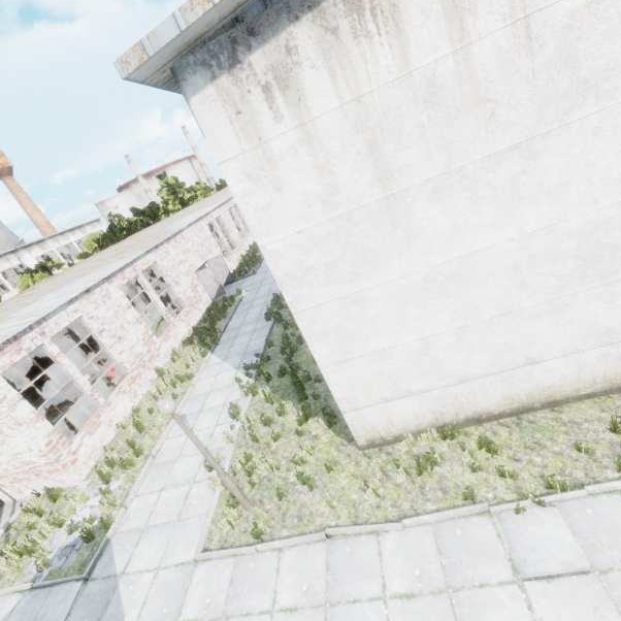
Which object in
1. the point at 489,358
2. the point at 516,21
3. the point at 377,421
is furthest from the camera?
the point at 377,421

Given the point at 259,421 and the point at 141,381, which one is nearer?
the point at 259,421

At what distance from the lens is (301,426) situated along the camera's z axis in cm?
924

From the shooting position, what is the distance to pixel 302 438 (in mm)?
8834

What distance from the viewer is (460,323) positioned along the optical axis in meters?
6.00

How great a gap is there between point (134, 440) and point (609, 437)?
42.8ft

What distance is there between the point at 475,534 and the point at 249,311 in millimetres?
14872

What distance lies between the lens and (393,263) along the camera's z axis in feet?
18.2

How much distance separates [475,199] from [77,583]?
1156 centimetres

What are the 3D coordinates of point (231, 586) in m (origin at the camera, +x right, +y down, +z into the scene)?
(-1.51, 5.30, 6.37)

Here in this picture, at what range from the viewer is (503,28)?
13.2ft

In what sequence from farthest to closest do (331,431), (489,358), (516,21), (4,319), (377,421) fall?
(4,319)
(331,431)
(377,421)
(489,358)
(516,21)

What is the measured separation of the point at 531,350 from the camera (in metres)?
6.18

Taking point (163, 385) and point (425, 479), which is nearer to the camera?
point (425, 479)

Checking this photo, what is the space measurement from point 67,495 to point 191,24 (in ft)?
43.9

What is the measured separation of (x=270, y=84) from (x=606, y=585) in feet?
26.7

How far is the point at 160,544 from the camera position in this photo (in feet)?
25.7

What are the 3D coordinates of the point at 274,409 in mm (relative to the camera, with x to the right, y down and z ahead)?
(-1111, 3080, 10350)

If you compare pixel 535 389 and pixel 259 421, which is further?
pixel 259 421

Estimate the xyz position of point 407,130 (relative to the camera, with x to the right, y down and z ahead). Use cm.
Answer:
(137, -253, 461)

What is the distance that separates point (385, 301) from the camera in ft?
19.3

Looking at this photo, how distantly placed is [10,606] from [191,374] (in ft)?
25.8

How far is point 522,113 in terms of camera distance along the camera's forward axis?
443 centimetres
